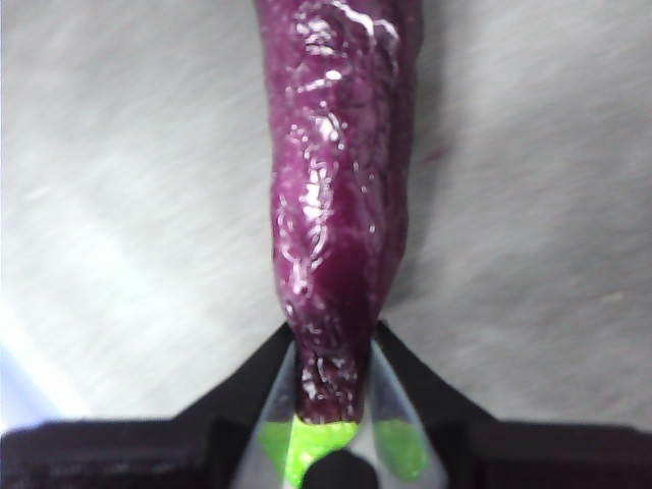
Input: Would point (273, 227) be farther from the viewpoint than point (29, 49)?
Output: nope
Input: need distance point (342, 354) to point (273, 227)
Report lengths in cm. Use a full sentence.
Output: The vector from point (342, 354) to point (273, 227) has a length of 3.4 centimeters.
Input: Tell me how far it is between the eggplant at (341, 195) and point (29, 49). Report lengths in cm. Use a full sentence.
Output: distance from the eggplant at (341, 195) to point (29, 49) is roughly 12.1 centimeters
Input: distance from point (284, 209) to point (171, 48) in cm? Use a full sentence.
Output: The segment joining point (284, 209) and point (171, 48) has a length of 7.4 centimeters.
